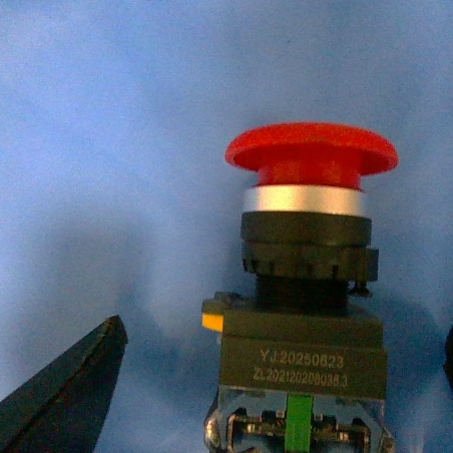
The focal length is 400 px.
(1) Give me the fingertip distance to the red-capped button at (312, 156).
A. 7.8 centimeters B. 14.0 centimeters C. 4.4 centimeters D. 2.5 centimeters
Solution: C. 4.4 centimeters
